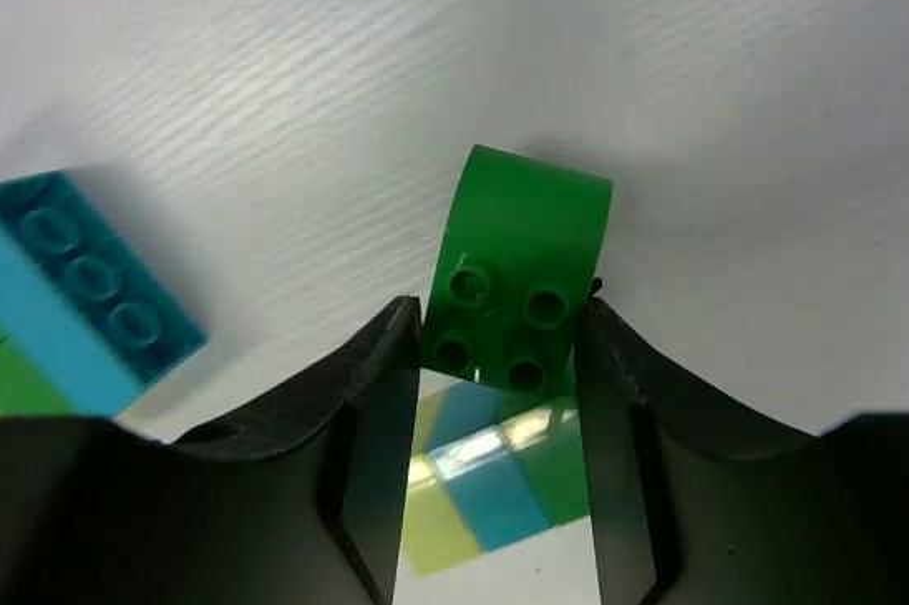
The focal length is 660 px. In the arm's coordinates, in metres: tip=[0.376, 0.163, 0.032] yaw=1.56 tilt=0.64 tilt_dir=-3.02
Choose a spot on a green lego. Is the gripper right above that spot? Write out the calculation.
Green lego: pixel (526, 222)
Spot straight below the gripper: (497, 312)
Error right in the picture ≈ 0.007 m
Error up in the picture ≈ 0.024 m
Picture right, in the arm's axes = (cos(yaw), sin(yaw)) = (cos(1.56), sin(1.56)) = (0.011, 1.000)
Picture up, in the arm's axes = (-sin(yaw), cos(yaw)) = (-1.000, 0.011)
Move = error right × picture right + error up × picture up = 0.007 × (0.011, 1.000) + 0.024 × (-1.000, 0.011) = (-0.024, 0.007) m
New position = tip + move = (0.376, 0.163) + (-0.024, 0.007) = (0.352, 0.170) m
Distance to move = √((-0.024)² + 0.007²) = 0.025 m
Lined up (within 0.02 m)? 0.025 ≥ 0.02, so no
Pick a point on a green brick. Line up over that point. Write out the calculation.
Green brick: pixel (7, 377)
Spot straight below the gripper: (497, 312)
Error right in the picture ≈ -0.123 m
Error up in the picture ≈ -0.018 m
Picture right, in the arm's axes = (cos(yaw), sin(yaw)) = (cos(1.56), sin(1.56)) = (0.011, 1.000)
Picture up, in the arm's axes = (-sin(yaw), cos(yaw)) = (-1.000, 0.011)
Move = error right × picture right + error up × picture up = -0.123 × (0.011, 1.000) + (-0.018) × (-1.000, 0.011) = (0.017, -0.123) m
New position = tip + move = (0.376, 0.163) + (0.017, -0.123) = (0.393, 0.040) m
Distance to move = √(0.017² + (-0.123)²) = 0.124 m
Lined up already (within 0.02 m)? 0.124 ≥ 0.02, so no
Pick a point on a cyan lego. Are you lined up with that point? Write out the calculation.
Cyan lego: pixel (58, 280)
Spot straight below the gripper: (497, 312)
Error right in the picture ≈ -0.108 m
Error up in the picture ≈ 0.005 m
Picture right, in the arm's axes = (cos(yaw), sin(yaw)) = (cos(1.56), sin(1.56)) = (0.011, 1.000)
Picture up, in the arm's axes = (-sin(yaw), cos(yaw)) = (-1.000, 0.011)
Move = error right × picture right + error up × picture up = -0.108 × (0.011, 1.000) + 0.005 × (-1.000, 0.011) = (-0.006, -0.108) m
New position = tip + move = (0.376, 0.163) + (-0.006, -0.108) = (0.370, 0.055) m
Distance to move = √((-0.006)² + (-0.108)²) = 0.108 m
Lined up (within 0.02 m)? 0.108 ≥ 0.02, so no
